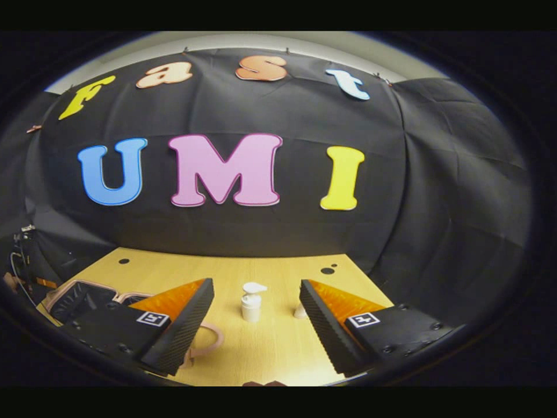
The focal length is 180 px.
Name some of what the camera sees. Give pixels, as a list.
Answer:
- white cone (300, 311)
- pump bottle (250, 302)

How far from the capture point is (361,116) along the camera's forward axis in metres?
0.55

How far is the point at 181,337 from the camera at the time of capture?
0.05m

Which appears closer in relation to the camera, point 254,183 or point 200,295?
point 200,295

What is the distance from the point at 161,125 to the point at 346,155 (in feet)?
2.23

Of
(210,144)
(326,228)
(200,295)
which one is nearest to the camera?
(200,295)

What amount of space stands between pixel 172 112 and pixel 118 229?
60.0 centimetres

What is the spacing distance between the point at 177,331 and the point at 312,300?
92mm

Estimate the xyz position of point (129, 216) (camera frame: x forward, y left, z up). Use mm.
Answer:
(524, 611, -21)

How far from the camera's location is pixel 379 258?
2.693 feet

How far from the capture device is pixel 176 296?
3.56 inches

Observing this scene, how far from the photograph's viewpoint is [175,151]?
488 millimetres

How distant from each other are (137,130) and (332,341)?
764mm

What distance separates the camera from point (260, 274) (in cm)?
59.7

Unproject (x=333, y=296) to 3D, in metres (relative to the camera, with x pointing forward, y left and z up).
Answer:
(0.107, -0.043, -0.070)

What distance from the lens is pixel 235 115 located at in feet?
1.58

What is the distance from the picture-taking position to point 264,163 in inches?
21.85

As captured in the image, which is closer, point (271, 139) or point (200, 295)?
point (200, 295)
